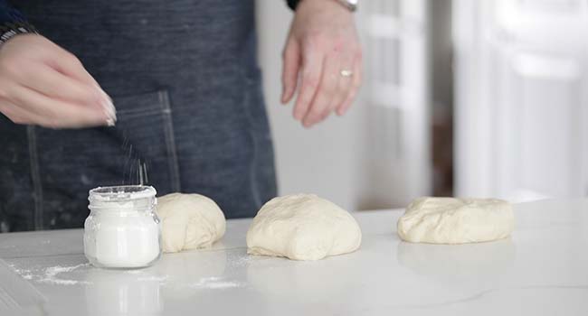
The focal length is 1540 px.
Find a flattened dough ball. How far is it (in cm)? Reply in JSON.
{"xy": [302, 228], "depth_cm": 155.3}
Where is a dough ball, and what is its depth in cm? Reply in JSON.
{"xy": [456, 220], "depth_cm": 161.7}
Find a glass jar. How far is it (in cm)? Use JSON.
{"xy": [122, 227], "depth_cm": 150.5}
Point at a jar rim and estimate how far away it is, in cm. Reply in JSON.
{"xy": [121, 192], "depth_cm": 152.4}
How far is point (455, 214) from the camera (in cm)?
162.4
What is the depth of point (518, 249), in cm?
158.7
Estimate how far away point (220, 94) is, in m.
2.122
